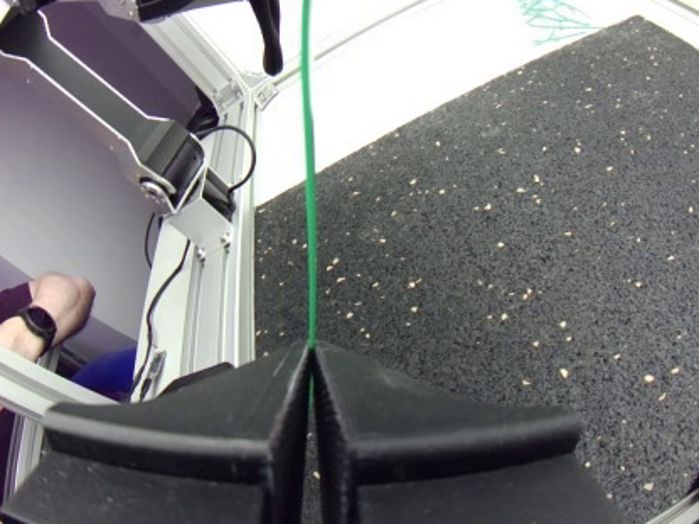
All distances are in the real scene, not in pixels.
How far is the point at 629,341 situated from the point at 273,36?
10.56 inches

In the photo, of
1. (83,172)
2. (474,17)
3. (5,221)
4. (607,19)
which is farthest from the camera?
(83,172)

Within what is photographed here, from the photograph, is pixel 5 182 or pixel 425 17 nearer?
pixel 425 17

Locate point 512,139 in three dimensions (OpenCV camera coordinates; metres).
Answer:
(0.156, -0.114, 0.325)

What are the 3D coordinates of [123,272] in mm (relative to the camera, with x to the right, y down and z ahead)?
(-983, 51, 1472)

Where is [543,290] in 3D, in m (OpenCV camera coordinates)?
(0.135, 0.021, 0.243)

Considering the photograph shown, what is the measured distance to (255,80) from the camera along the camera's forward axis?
0.677 meters

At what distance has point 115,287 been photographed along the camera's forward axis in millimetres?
1407

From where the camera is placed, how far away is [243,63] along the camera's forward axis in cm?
67.4

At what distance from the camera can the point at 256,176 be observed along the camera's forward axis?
1.762 ft

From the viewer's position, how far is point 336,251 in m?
0.363

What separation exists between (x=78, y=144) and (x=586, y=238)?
76.14 inches

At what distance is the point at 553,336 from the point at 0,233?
5.193 ft

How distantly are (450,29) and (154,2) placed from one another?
0.566 meters

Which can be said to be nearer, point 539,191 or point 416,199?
point 539,191

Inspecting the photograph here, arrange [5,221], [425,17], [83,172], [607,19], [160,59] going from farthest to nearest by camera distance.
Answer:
1. [160,59]
2. [83,172]
3. [5,221]
4. [425,17]
5. [607,19]

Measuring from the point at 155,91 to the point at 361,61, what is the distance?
2.218 m

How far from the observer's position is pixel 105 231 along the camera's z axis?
144.1cm

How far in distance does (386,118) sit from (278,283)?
0.798ft

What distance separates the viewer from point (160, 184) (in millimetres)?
358

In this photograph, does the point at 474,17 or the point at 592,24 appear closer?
the point at 592,24

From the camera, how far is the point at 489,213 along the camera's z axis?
0.980 feet

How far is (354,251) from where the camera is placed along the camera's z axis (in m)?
0.351
